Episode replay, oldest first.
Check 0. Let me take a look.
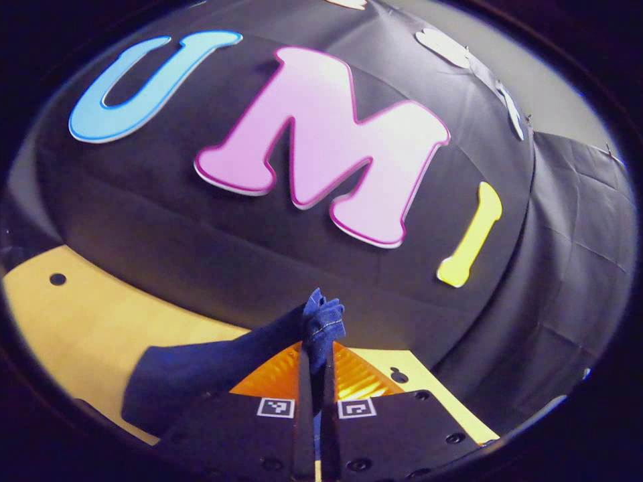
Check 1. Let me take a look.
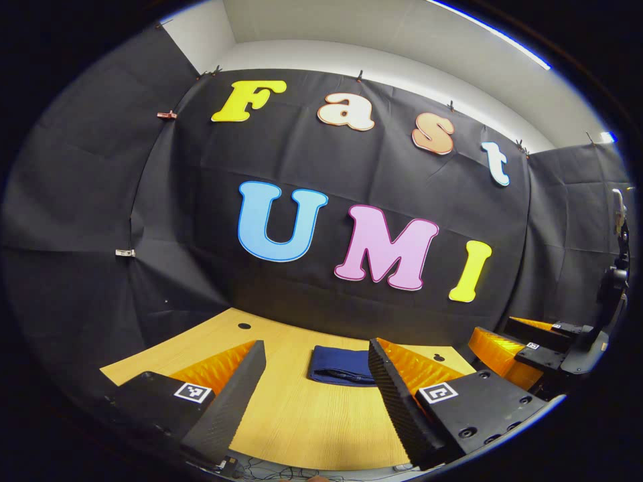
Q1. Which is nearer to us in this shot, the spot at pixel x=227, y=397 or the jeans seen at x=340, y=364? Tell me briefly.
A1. The spot at pixel x=227, y=397 is the nearer one.

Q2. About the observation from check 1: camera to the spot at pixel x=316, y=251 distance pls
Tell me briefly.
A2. Roughly 78.4 cm.

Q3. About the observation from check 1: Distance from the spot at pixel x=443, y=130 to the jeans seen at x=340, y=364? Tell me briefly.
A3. My estimate is 117.7 cm.

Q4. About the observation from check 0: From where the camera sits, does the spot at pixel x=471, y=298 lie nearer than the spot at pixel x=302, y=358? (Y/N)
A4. N.

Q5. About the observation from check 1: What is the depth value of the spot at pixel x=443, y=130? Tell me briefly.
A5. Roughly 78.0 cm.

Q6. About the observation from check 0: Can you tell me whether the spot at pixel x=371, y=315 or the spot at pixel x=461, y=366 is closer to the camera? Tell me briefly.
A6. It looks like the spot at pixel x=371, y=315 is nearer.

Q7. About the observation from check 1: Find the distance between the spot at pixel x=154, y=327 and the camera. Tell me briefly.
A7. It's about 64.7 cm away.

